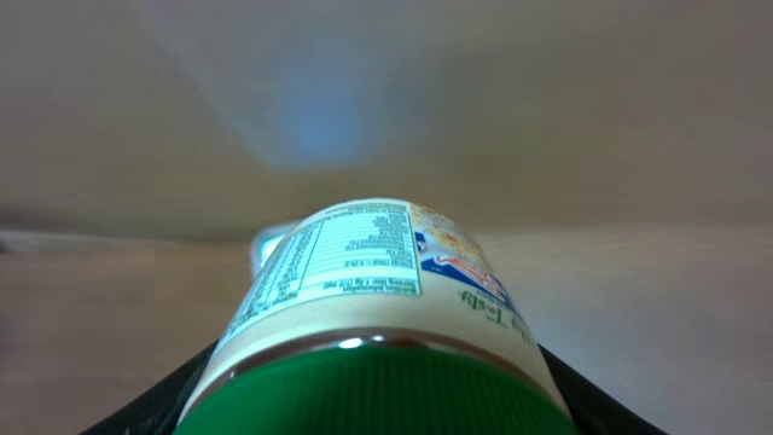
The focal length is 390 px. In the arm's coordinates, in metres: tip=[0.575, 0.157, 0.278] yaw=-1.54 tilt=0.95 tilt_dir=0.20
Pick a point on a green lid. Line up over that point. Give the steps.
Green lid: pixel (364, 390)
Spot straight below the gripper: (382, 359)
Offset right in the picture ≈ 0.008 m, after correcting for the viewing angle (in raw pixels, the point is left of the landing spot)
Offset up in the picture ≈ -0.010 m
Picture right, in the arm's axes = (cos(yaw), sin(yaw)) = (cos(-1.54), sin(-1.54)) = (0.031, -1.000)
Picture up, in the arm's axes = (-sin(yaw), cos(yaw)) = (1.000, 0.031)
Move = offset right * picture right + offset up * picture up = 0.008 * (0.031, -1.000) + (-0.010) * (1.000, 0.031) = (-0.010, -0.008) m
Target = tip + move = (0.575, 0.157) + (-0.010, -0.008) = (0.565, 0.149) m
Length of the move = sqrt((-0.010)^2 + (-0.008)^2) = 0.013 m
Lined up already (within 0.02 m)? 0.013 < 0.02, so yes
